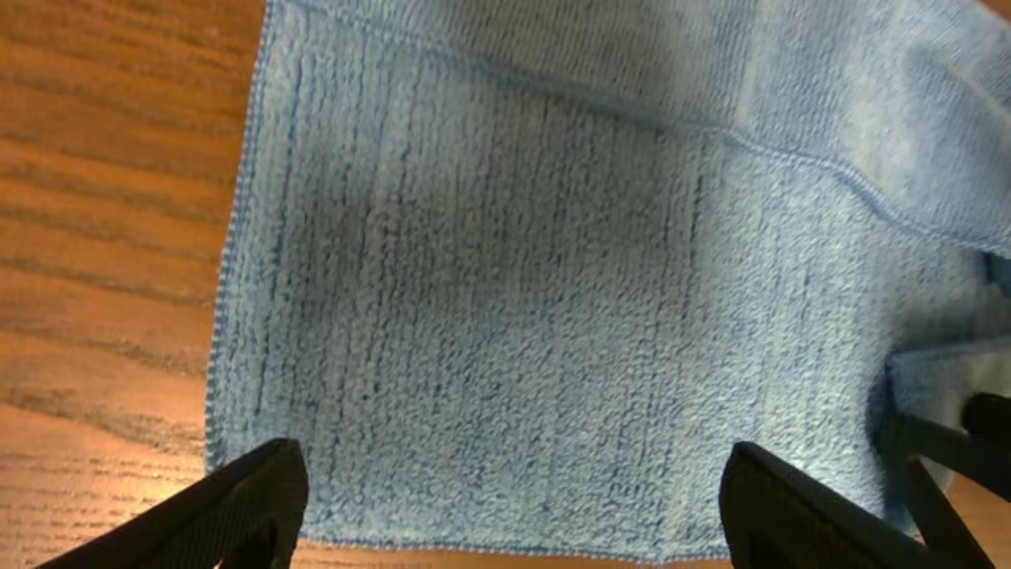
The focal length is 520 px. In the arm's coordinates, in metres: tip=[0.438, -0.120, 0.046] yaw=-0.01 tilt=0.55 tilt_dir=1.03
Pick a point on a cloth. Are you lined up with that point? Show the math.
Cloth: at (522, 301)
Spot straight below the gripper: (450, 404)
Offset right in the picture ~ 0.021 m
Offset up in the picture ~ 0.029 m
Picture right, in the arm's axes = (cos(yaw), sin(yaw)) = (cos(-0.01), sin(-0.01)) = (1.000, -0.010)
Picture up, in the arm's axes = (-sin(yaw), cos(yaw)) = (0.010, 1.000)
Move = offset right * picture right + offset up * picture up = 0.021 * (1.000, -0.010) + 0.029 * (0.010, 1.000) = (0.021, 0.029) m
Target = tip + move = (0.438, -0.120) + (0.021, 0.029) = (0.459, -0.091) m
Distance to move = sqrt(0.021**2 + 0.029**2) = 0.036 m
Lined up (within 0.02 m)? 0.036 >= 0.02, so no
